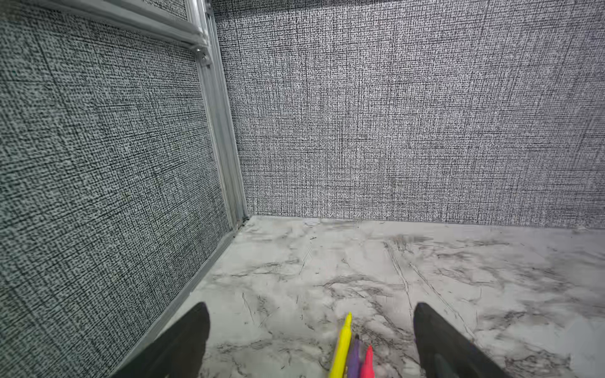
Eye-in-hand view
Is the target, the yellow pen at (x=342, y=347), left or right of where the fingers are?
right
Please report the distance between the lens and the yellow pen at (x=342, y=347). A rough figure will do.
around 25 centimetres
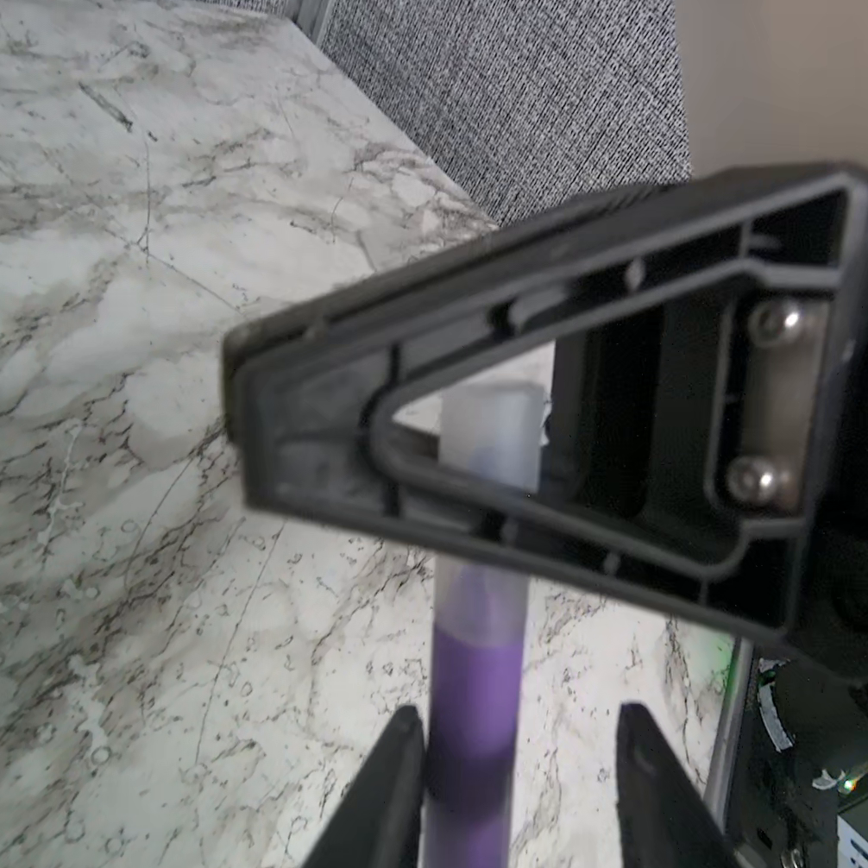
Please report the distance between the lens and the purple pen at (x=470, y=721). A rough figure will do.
around 8 centimetres
